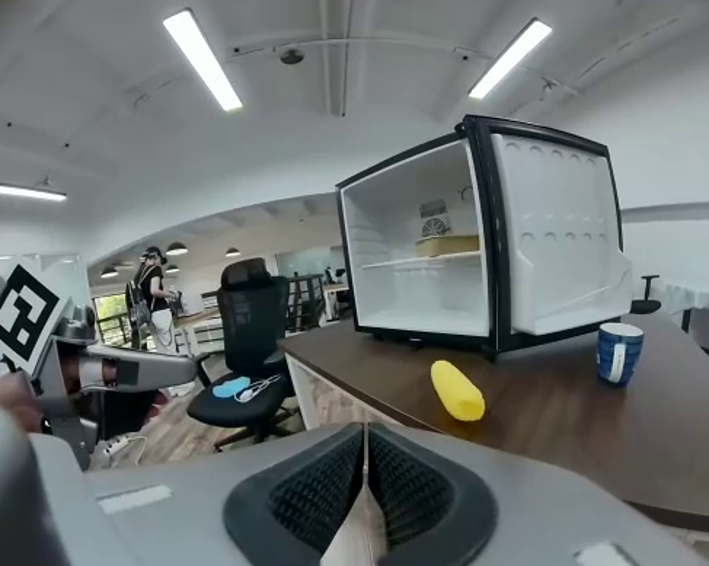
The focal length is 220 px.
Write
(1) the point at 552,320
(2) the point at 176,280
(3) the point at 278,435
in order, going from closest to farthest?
(1) the point at 552,320
(3) the point at 278,435
(2) the point at 176,280

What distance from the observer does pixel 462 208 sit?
60.4 cm

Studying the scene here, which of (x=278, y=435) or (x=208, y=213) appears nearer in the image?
(x=278, y=435)

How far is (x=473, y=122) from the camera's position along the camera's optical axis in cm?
34.0

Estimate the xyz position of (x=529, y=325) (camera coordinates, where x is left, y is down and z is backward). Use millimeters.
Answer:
(-306, 68, -315)

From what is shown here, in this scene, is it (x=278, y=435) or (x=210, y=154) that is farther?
(x=210, y=154)

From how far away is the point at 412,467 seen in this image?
68 millimetres

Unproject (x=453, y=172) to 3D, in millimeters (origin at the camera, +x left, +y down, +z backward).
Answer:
(-259, -302, -532)

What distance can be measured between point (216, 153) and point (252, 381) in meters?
3.319

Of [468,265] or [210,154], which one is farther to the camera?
[210,154]

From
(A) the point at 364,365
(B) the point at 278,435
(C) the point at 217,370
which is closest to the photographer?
(A) the point at 364,365

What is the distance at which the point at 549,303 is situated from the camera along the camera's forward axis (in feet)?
1.150

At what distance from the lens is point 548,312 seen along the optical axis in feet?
1.146

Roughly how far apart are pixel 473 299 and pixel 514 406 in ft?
1.359

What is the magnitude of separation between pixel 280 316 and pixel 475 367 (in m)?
1.092

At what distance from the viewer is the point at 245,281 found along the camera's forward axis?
125.0cm

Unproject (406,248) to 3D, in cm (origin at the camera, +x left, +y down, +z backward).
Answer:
(-18.1, -12.3, -75.2)

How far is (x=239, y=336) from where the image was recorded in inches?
48.43

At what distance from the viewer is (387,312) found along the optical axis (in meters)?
0.742

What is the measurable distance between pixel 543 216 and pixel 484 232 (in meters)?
0.134

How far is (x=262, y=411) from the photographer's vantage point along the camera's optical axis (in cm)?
83.6

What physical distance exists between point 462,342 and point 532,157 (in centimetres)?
42.4

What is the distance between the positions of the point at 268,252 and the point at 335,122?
2.978 m
